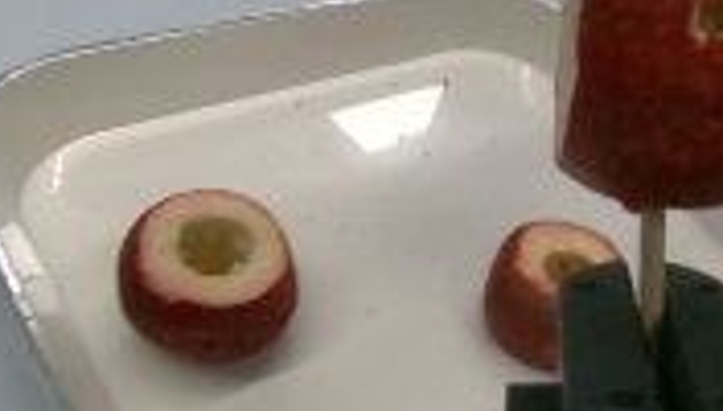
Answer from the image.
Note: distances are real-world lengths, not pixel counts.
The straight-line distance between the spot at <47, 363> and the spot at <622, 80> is 108 mm.
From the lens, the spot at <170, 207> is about 168 mm away.
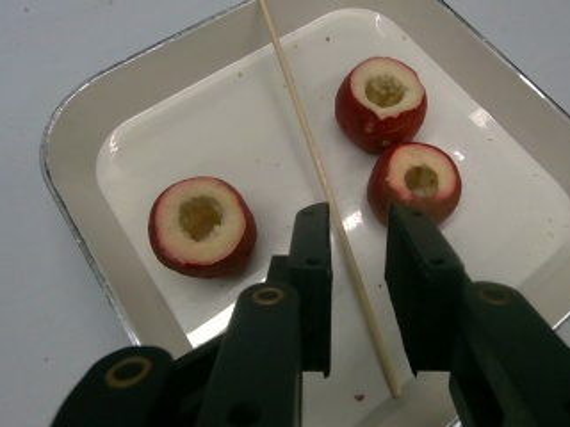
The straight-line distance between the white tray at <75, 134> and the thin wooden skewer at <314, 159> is 81 mm.
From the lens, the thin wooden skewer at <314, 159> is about 136 mm away.
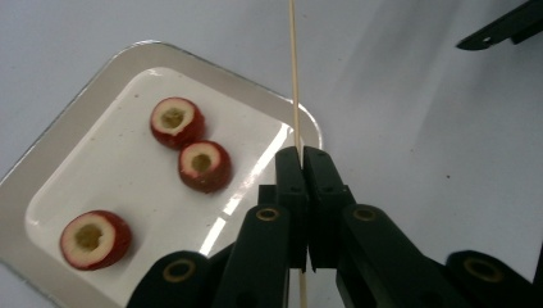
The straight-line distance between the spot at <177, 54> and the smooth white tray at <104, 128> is 68 mm.
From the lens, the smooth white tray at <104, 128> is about 180 mm away.
